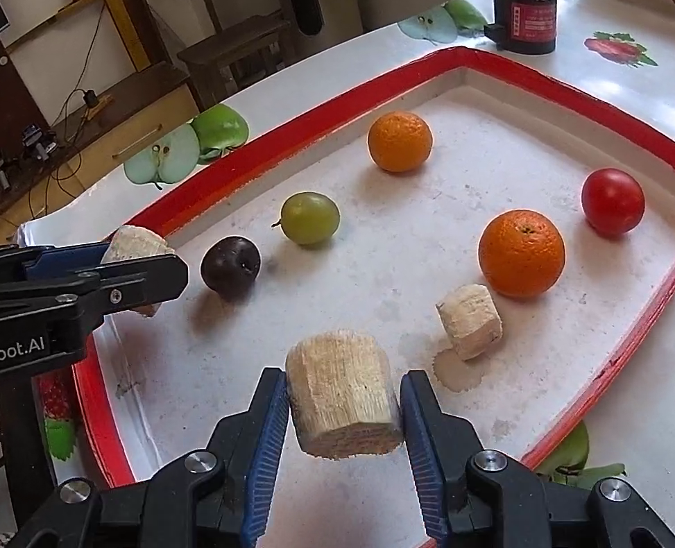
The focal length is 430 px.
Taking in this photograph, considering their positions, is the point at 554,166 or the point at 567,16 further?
the point at 567,16

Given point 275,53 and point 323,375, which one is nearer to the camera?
point 323,375

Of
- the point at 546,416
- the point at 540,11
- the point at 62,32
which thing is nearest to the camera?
the point at 546,416

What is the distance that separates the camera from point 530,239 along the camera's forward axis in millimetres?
151

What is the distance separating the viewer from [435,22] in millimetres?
337

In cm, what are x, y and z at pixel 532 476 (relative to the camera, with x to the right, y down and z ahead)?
(3.7, 3.9, 6.9)

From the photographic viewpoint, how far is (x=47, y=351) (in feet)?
0.320

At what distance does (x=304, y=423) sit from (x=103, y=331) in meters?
0.153

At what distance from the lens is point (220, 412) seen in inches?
6.52

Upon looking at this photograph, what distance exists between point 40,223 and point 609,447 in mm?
349

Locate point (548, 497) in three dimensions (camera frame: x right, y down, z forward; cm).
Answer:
(4.1, 4.3, 6.8)

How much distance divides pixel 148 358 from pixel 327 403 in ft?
0.401

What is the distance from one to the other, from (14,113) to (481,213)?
2082mm

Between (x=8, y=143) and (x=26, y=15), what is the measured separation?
0.601m

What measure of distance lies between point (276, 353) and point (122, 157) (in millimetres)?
1671

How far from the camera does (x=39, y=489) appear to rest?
5.86 inches

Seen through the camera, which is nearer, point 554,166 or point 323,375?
point 323,375

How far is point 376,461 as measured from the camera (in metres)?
0.142

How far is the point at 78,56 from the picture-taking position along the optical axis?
150.4 centimetres

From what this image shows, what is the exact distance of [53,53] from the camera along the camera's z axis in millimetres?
1414

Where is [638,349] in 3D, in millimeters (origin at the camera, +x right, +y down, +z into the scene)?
(126, 32, 144)

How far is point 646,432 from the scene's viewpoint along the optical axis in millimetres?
123

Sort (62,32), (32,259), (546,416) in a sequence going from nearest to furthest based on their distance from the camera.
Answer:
(546,416) → (32,259) → (62,32)
